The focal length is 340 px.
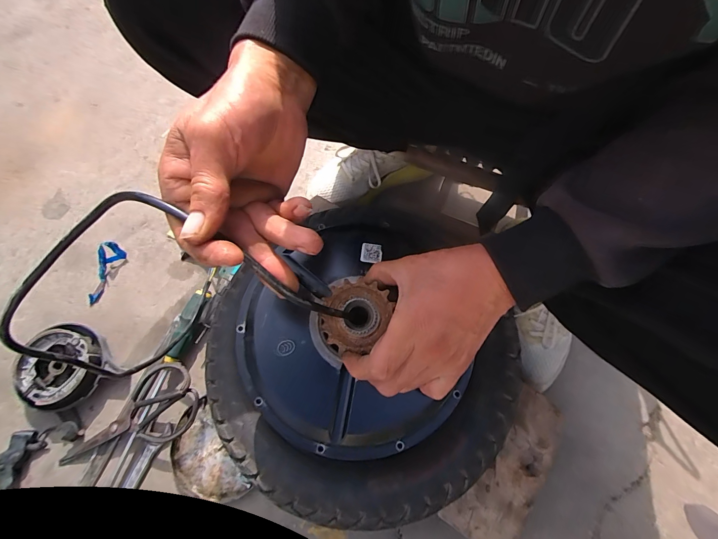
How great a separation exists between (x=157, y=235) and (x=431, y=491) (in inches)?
22.88

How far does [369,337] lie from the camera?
28.1cm

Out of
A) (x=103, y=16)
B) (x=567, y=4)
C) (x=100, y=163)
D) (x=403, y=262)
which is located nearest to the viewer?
(x=567, y=4)

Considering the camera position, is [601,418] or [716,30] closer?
[716,30]

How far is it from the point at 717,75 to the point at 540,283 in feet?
0.53

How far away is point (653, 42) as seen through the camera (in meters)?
0.18

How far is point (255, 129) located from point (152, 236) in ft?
1.68

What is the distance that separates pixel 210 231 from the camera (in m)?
0.19

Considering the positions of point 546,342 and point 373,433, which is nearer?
point 373,433

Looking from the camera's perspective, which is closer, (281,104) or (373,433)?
(281,104)

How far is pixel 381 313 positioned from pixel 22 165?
80.9 centimetres

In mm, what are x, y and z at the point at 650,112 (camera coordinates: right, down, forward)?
(205, -110, 241)

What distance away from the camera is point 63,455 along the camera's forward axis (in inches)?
19.44

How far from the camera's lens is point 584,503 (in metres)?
0.48

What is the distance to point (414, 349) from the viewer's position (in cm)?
24.8

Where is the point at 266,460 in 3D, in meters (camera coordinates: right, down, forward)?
(-0.096, 0.199, 0.358)

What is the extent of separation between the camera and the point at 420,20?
253mm

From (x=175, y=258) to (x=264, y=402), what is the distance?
0.40 meters

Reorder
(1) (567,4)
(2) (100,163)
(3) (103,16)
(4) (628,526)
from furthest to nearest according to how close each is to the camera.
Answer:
1. (3) (103,16)
2. (2) (100,163)
3. (4) (628,526)
4. (1) (567,4)

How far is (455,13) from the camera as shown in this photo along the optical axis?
232mm

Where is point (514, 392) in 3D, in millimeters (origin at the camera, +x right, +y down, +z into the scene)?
(170, 134, 374)

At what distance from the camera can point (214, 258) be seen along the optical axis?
187mm
